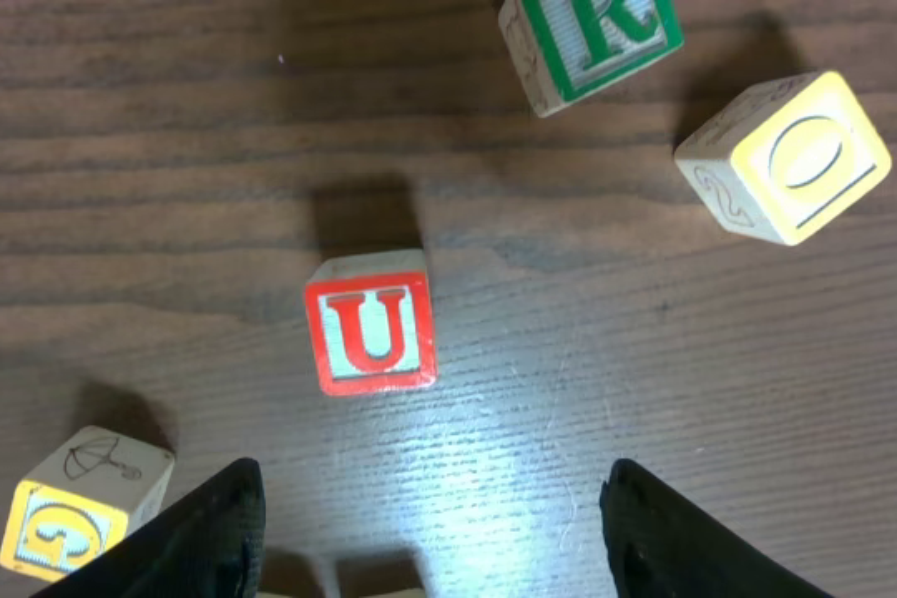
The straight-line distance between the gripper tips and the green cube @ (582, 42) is 9.8 cm.
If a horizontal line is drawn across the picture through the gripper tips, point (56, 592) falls below it.
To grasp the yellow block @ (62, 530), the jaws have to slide left.
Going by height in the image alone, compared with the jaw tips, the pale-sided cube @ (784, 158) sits higher.
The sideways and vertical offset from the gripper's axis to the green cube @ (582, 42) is 3.4 cm to the right and 7.1 cm up.
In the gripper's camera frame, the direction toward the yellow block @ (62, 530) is down.
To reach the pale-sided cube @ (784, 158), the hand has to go right.
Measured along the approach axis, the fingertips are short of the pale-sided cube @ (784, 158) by 5.4 cm.
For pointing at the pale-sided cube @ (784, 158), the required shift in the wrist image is up.
